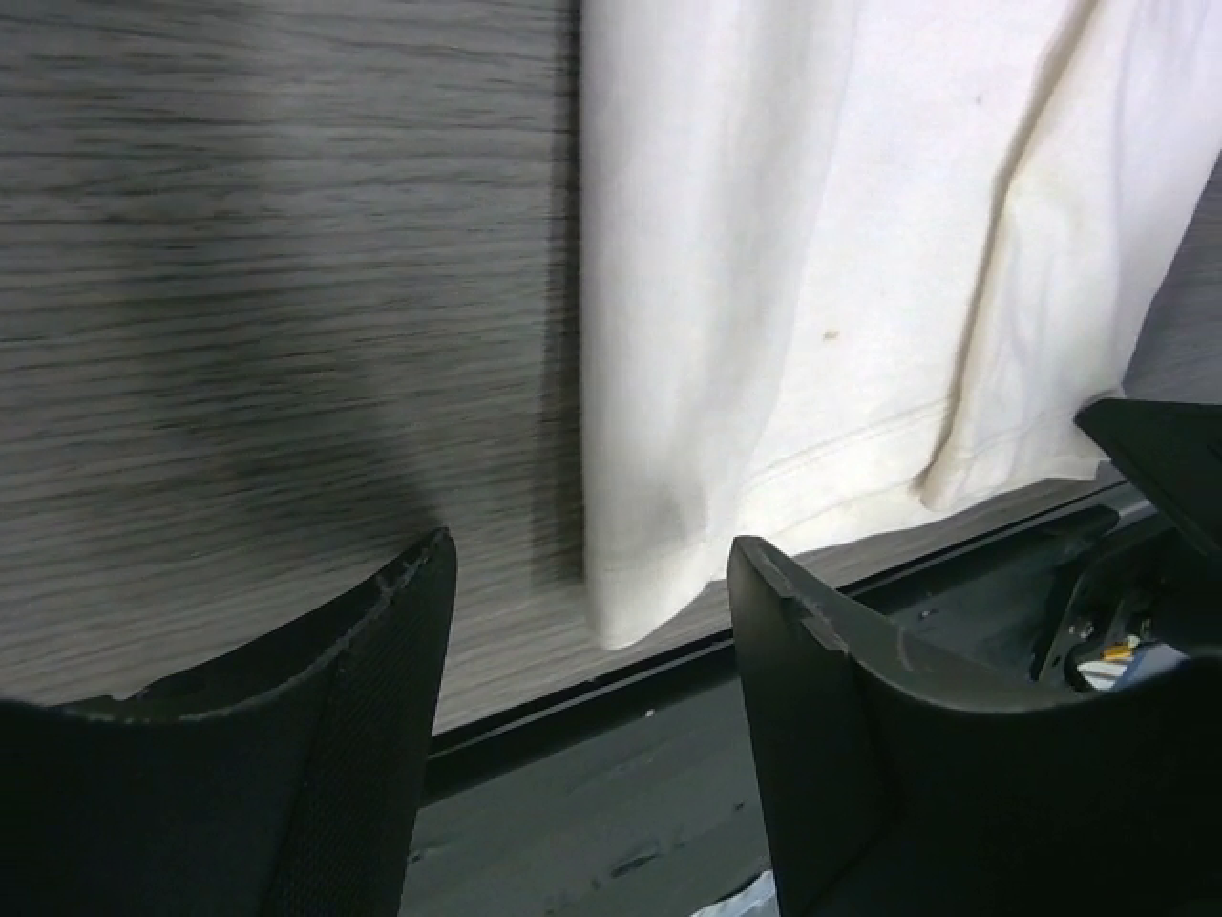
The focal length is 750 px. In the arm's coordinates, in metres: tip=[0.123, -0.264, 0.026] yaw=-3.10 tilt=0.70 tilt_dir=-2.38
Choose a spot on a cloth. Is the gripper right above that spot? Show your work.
Cloth: at (884, 228)
Where the gripper would land: (552, 517)
Gap right in the picture ~ 0.091 m
Gap up in the picture ~ 0.054 m
Picture right, in the arm's axes = (cos(yaw), sin(yaw)) = (cos(-3.10), sin(-3.10)) = (-0.999, -0.042)
Picture up, in the arm's axes = (-sin(yaw), cos(yaw)) = (0.042, -0.999)
Move = gap right * picture right + gap up * picture up = 0.091 * (-0.999, -0.042) + 0.054 * (0.042, -0.999) = (-0.089, -0.058) m
Target = tip + move = (0.123, -0.264) + (-0.089, -0.058) = (0.034, -0.322) m
Distance to move = sqrt((-0.089)**2 + (-0.058)**2) = 0.106 m
Lined up (within 0.02 m)? 0.106 >= 0.02, so no
